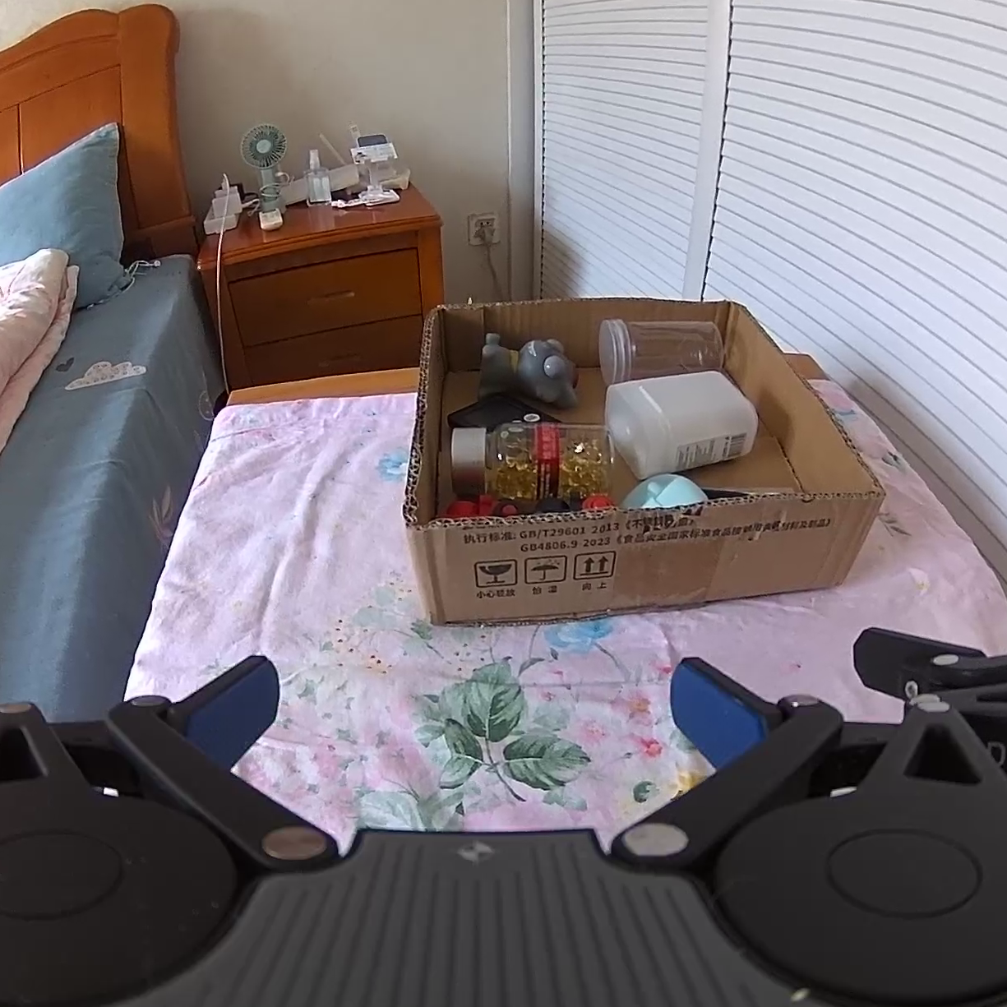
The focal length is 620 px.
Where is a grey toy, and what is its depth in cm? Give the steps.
Location: (538, 371)
Edges: (481, 365), (577, 376)
Span in the image = sqrt((577 - 481)^2 + (376 - 365)^2) = 97 px
Real span ≈ 7.0 cm
Depth = focal length * real span / span in the image = 620 * 7.0 / 97 = 44.7 cm
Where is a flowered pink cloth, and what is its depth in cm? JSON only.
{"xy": [410, 724], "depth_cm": 28.5}
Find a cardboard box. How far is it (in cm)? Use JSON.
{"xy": [529, 568], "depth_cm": 29.5}
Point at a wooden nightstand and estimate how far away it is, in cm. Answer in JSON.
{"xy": [338, 289], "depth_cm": 111.5}
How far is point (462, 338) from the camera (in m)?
0.47
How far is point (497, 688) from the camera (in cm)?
29.7
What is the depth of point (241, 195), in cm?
115.7
